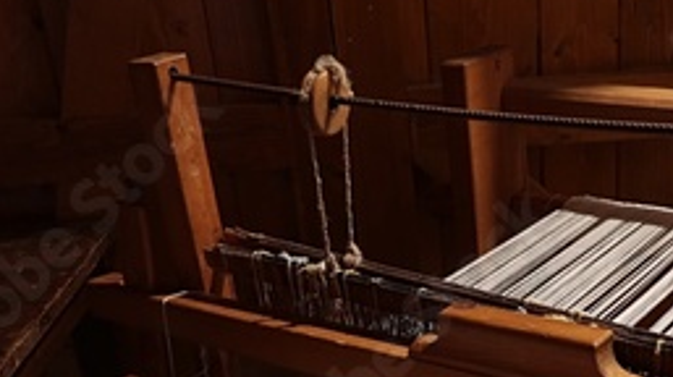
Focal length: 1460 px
Note to self: check how much farther the surface at [632, 40] is from the camera than the surface at [181, 168].
[A] 1.48m
[B] 0.54m
[C] 0.90m
B
Depth comparison between the surface at [346, 30] and the surface at [365, 302]: which is farther?
[A] the surface at [365, 302]
[B] the surface at [346, 30]
B
does the vertical wooden post at [174, 176] sit further than 0.67m away from the lens
[A] Yes
[B] No
A
How long would a straight line from the surface at [632, 40] to the surface at [181, 168] be?
[A] 0.83m
[B] 1.66m
[C] 3.35m
A
Work out how far the surface at [365, 302] is from the vertical wooden post at [174, 176].
[A] 0.27m
[B] 1.14m
[C] 0.55m
[D] 0.13m
A
